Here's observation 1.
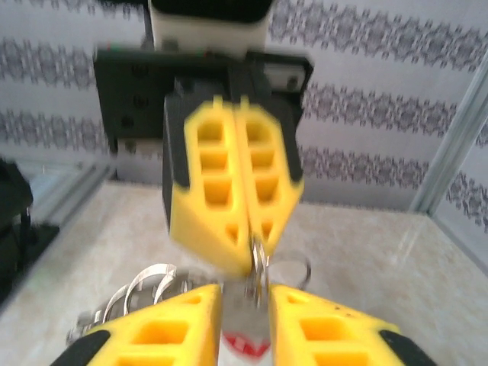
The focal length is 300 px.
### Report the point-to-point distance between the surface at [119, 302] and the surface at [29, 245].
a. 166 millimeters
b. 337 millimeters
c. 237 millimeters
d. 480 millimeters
a

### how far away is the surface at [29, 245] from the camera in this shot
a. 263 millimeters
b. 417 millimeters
b

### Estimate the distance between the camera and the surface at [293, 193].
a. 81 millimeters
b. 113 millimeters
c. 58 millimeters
b

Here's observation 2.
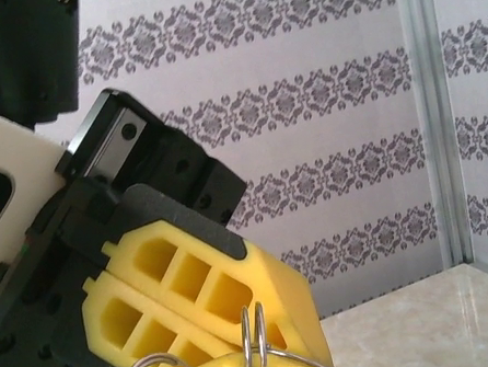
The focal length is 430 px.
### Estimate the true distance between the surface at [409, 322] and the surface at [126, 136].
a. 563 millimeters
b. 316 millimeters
a

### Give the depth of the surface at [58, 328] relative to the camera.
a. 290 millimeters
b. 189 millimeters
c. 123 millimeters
c

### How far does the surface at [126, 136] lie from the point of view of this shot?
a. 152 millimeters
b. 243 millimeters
a

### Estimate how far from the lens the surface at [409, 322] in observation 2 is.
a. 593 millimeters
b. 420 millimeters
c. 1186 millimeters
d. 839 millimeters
a

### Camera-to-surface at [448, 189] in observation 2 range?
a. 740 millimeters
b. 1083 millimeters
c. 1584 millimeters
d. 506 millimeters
a

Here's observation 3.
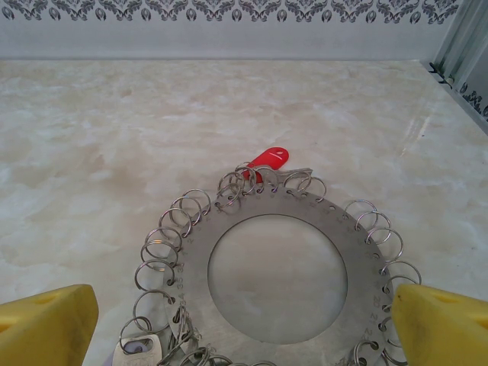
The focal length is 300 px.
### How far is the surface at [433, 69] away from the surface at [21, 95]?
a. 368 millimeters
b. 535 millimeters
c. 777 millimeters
b

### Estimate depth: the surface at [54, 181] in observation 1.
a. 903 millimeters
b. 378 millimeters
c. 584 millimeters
c

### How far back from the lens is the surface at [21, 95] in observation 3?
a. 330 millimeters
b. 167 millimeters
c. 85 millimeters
a

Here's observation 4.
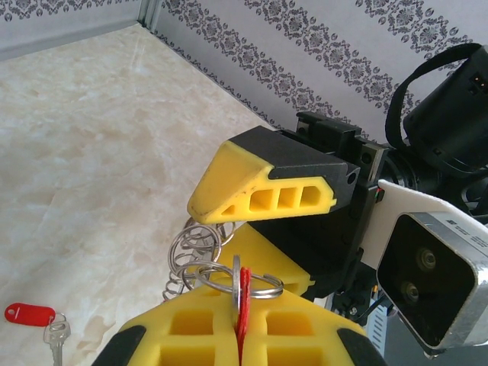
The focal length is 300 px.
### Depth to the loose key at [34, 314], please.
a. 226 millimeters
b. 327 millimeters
b

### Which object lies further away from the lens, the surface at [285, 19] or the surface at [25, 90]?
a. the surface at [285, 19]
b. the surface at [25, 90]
a

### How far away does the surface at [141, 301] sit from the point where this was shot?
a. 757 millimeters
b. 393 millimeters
b

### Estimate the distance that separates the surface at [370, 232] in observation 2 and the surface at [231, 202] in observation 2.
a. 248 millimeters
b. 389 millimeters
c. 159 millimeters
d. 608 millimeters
d

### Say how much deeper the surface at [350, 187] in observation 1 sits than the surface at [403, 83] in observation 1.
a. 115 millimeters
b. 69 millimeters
a

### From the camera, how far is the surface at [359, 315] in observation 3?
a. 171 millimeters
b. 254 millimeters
a

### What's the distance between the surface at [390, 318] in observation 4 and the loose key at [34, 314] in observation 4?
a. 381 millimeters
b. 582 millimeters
b

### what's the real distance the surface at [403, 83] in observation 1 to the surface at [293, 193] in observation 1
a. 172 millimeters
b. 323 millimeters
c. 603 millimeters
c

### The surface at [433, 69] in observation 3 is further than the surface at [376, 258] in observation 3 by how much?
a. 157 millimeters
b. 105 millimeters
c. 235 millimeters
c

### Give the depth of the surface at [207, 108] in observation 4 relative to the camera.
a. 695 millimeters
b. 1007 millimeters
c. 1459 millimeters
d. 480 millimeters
a

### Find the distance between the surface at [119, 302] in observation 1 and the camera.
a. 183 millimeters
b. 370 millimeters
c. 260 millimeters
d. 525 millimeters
b

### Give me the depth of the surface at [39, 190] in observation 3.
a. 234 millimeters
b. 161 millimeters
a

